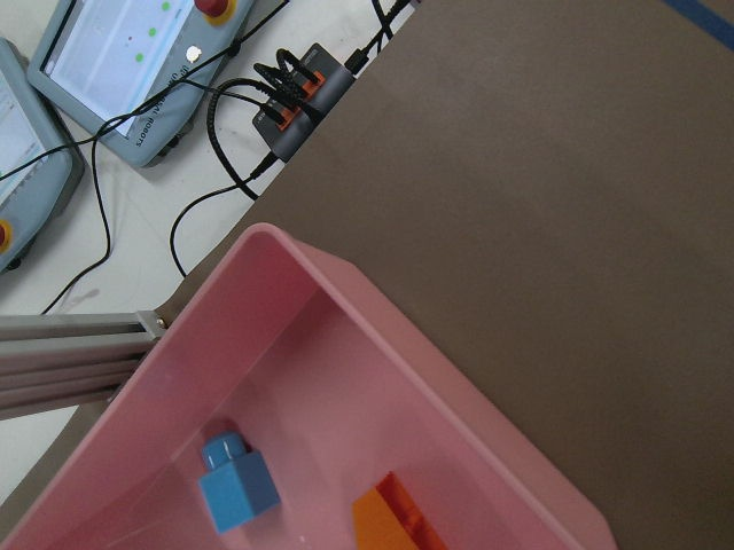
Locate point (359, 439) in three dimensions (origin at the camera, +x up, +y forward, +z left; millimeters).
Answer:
(-106, 339, 6)

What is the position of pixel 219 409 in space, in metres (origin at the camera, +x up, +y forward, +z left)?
(-0.098, 0.381, 0.107)

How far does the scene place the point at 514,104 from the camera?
0.318m

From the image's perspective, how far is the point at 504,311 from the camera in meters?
0.312

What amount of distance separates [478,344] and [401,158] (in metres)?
0.127

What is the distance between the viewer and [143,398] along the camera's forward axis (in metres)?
0.299

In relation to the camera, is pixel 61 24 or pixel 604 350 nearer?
pixel 604 350

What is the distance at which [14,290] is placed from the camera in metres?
0.625

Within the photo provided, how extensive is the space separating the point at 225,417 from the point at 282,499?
0.069 metres

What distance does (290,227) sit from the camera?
36.9cm

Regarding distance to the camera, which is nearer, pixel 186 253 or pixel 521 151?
pixel 521 151

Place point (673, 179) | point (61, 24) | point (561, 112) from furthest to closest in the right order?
point (61, 24) > point (561, 112) > point (673, 179)

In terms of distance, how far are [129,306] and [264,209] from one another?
0.268 metres

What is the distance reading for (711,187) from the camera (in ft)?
0.911

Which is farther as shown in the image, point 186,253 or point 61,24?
point 61,24

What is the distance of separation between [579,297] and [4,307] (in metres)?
0.645

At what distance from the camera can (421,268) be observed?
1.090ft

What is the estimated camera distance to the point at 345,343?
347 mm

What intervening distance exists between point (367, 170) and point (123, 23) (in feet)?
1.207

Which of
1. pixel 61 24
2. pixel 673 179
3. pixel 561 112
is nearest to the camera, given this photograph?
pixel 673 179

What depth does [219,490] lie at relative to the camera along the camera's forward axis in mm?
341

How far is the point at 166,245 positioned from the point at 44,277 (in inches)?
7.09

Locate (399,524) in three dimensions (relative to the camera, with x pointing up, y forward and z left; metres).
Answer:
(-0.139, 0.294, -0.017)
